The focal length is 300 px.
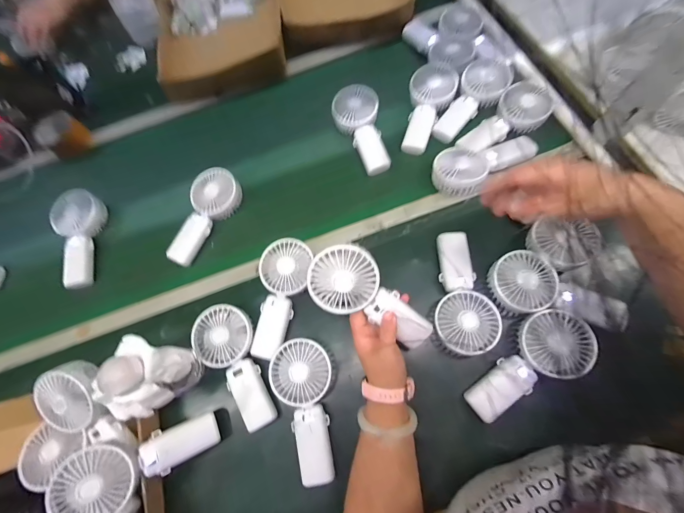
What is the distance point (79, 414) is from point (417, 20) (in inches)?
35.63

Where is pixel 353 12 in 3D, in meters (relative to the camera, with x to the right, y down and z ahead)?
(0.027, -0.598, 0.742)

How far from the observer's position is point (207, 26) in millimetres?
745

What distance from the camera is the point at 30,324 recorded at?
729 mm

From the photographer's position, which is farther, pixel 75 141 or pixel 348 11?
pixel 348 11

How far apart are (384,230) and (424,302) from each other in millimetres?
137

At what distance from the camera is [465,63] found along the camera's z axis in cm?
57.1

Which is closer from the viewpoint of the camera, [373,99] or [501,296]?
[501,296]

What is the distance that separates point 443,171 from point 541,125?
210 millimetres

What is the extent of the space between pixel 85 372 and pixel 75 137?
0.524 meters

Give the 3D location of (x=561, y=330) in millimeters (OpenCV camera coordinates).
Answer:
(292, 98, 403)

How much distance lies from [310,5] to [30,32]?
27.55 inches

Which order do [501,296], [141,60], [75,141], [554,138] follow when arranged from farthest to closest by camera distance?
[141,60] > [75,141] > [554,138] > [501,296]

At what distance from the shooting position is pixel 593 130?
0.506 m

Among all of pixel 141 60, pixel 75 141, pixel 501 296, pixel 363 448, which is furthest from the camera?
pixel 141 60

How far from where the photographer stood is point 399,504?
1.141 feet

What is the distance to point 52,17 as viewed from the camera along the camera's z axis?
76.7cm

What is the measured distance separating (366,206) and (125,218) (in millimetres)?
496

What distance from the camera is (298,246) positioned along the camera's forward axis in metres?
0.481

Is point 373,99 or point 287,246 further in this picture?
point 373,99

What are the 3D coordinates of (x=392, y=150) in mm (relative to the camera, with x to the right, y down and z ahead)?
(99, -212, 604)

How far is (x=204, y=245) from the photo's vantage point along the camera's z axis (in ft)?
1.842

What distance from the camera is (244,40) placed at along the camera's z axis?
70.3 centimetres
